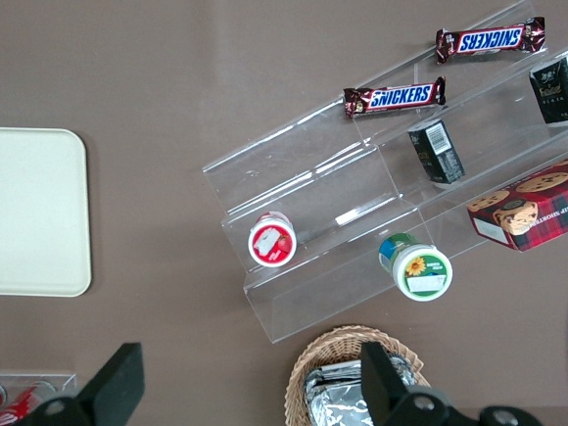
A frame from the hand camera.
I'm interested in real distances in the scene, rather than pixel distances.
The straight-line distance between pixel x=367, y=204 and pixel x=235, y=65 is 10.9 in.
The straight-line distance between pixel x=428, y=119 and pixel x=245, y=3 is 11.7 in.
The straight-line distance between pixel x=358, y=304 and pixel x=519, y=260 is 9.7 in.
